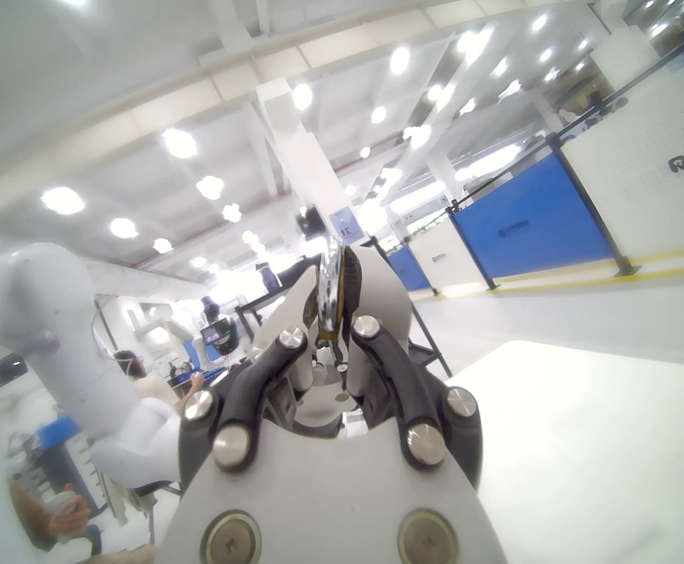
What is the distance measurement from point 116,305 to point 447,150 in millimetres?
7828

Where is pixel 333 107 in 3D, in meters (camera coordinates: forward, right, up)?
(3.907, -0.072, 2.536)

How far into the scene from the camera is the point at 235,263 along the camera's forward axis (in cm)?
634.4

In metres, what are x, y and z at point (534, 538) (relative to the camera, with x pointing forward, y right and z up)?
(0.239, 0.208, -0.282)

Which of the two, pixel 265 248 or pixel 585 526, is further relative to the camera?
pixel 265 248

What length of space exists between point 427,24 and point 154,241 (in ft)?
18.431

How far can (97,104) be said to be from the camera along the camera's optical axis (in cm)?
253.8

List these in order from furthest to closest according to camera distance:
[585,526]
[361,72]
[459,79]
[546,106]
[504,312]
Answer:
[546,106], [459,79], [361,72], [504,312], [585,526]

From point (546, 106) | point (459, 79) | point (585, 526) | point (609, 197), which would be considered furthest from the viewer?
point (546, 106)

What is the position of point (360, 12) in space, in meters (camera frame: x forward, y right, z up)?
(3.009, 0.275, 3.233)

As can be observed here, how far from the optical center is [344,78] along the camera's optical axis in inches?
137.54

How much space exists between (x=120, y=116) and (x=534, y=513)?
4043mm

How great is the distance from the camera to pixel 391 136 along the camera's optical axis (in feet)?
16.977

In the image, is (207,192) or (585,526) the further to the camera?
(207,192)

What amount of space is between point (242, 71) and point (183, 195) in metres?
2.232

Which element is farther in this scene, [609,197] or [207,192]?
[207,192]

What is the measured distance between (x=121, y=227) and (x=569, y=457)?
545.3 cm

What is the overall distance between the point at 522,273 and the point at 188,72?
416.0cm

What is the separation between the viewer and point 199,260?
19.558 ft

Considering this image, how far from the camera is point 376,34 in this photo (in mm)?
3012

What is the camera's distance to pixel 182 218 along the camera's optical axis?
4659 mm

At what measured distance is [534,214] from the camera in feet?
7.177

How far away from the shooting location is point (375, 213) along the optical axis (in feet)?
19.930
